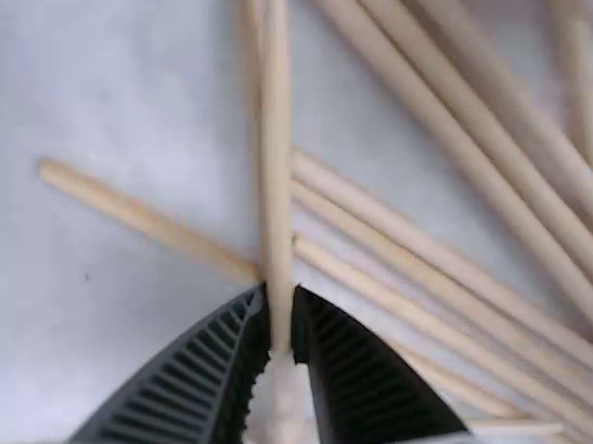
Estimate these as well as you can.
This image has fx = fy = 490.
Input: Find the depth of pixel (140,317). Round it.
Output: That's 13 centimeters.
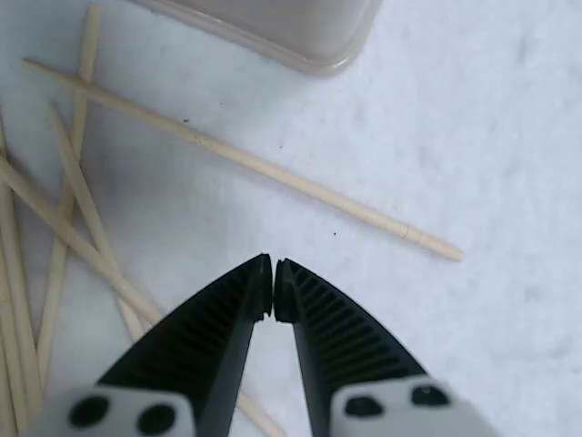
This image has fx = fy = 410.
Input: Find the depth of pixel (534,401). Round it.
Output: That's 17 centimeters.
